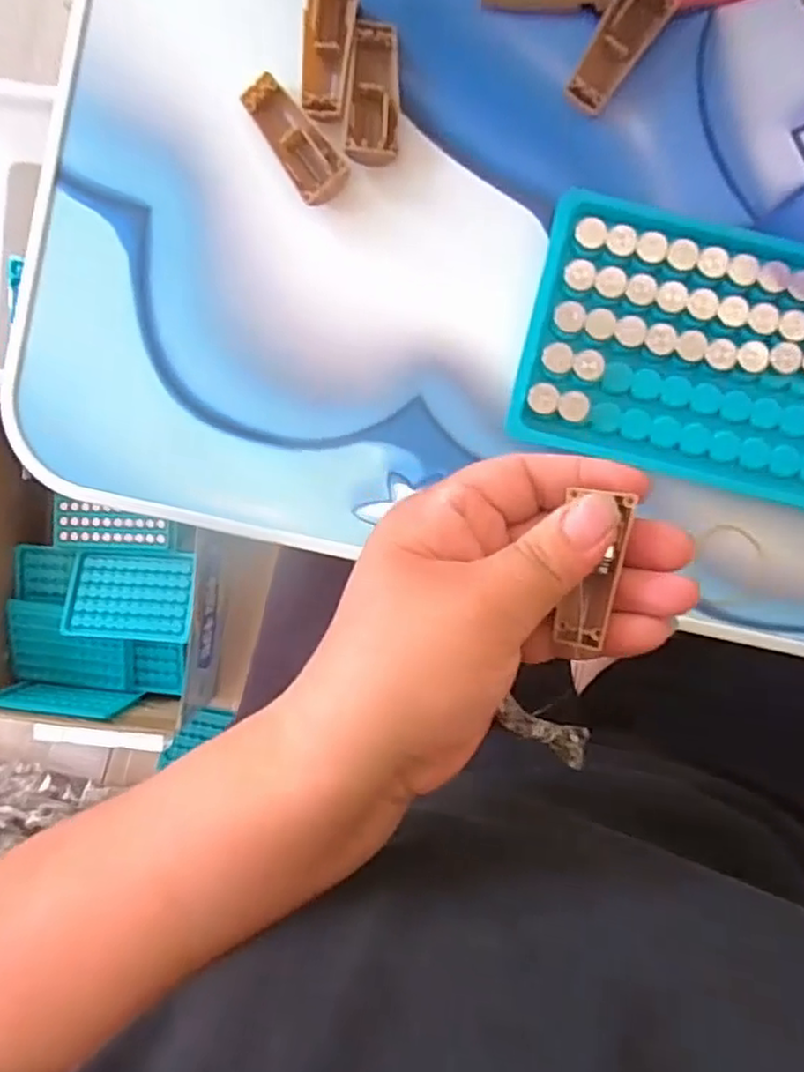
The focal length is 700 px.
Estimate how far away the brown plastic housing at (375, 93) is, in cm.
26.6
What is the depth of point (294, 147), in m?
0.26
